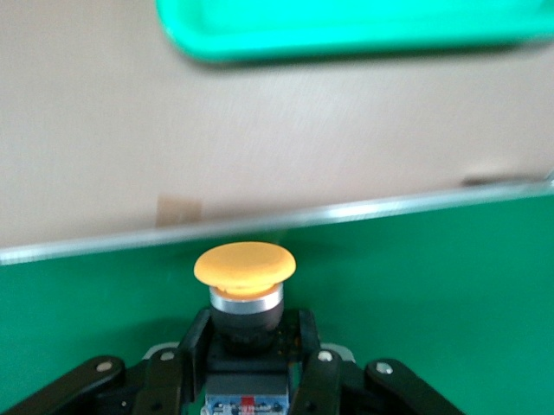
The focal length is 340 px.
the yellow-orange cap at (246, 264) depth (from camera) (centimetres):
12.7
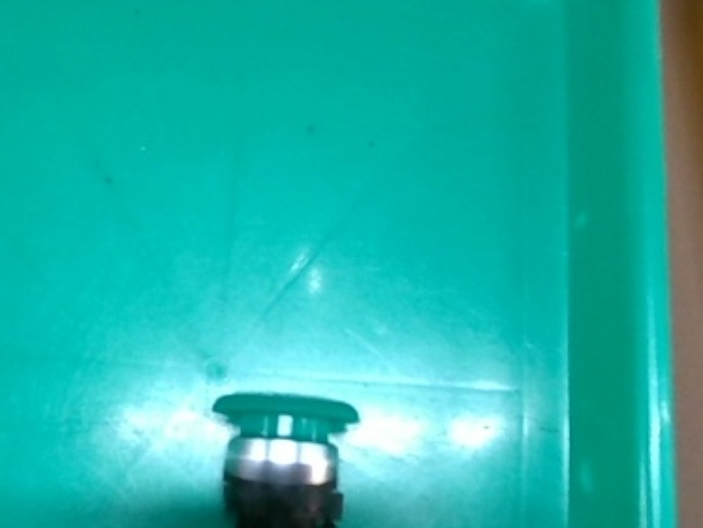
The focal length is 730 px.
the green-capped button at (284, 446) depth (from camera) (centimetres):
17.0
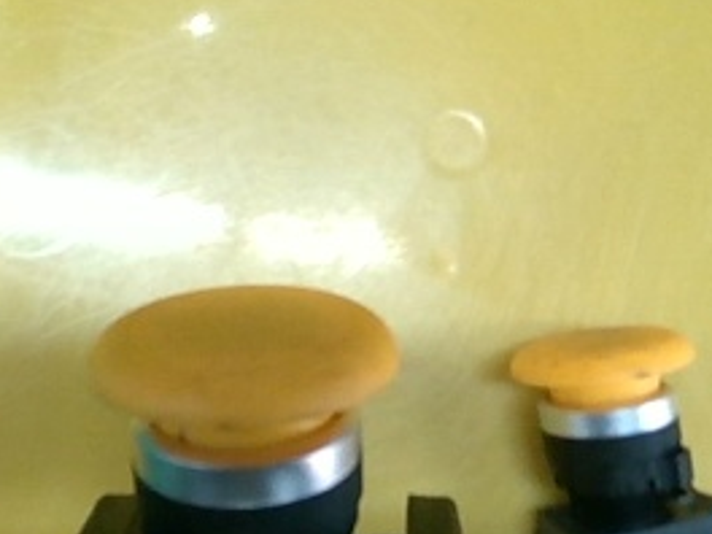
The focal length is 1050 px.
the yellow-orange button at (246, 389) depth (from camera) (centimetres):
12.5
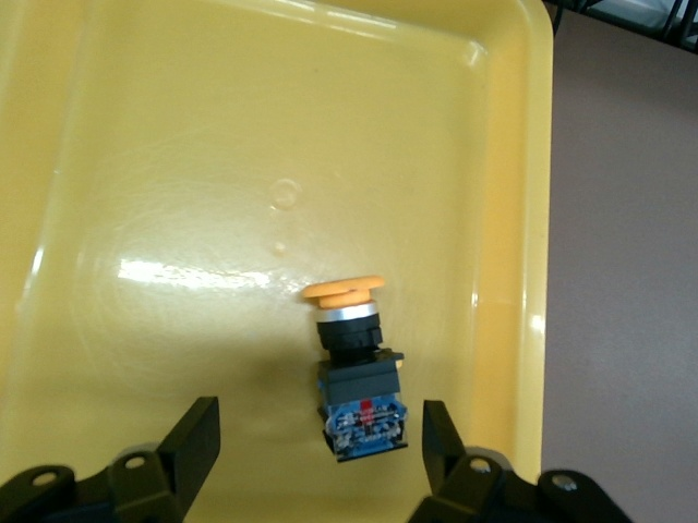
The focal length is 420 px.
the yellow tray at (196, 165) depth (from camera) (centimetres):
21.0
